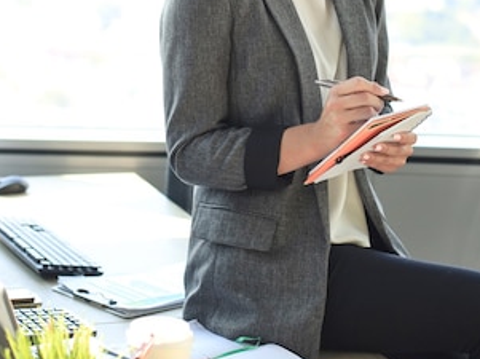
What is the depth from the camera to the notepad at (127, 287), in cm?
225.4
